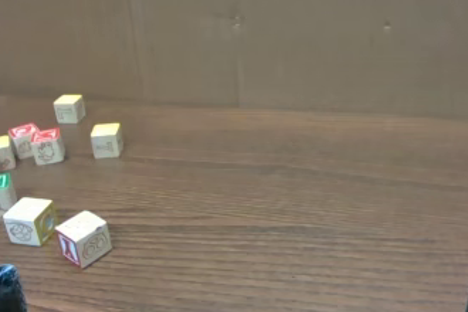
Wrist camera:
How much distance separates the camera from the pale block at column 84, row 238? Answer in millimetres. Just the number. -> 362
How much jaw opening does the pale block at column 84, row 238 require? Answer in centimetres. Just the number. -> 4.1
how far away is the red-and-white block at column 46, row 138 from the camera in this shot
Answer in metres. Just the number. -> 0.521
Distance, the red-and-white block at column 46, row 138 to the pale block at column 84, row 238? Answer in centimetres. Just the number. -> 20.1
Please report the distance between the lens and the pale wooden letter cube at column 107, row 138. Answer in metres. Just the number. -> 0.524
